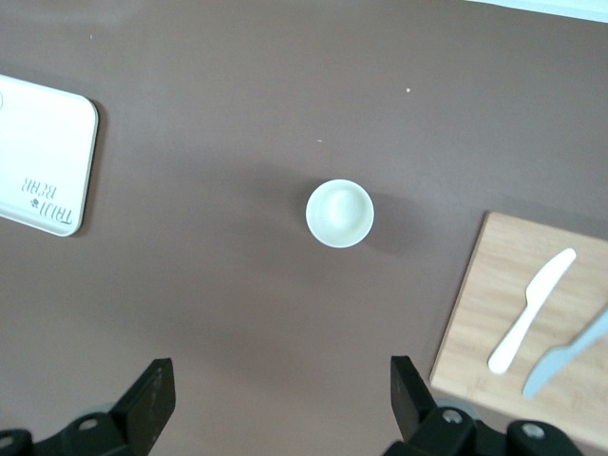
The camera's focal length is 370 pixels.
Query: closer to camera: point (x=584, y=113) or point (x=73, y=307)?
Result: Comparing how far point (x=584, y=113) and point (x=73, y=307) are from the camera, the nearer is point (x=584, y=113).
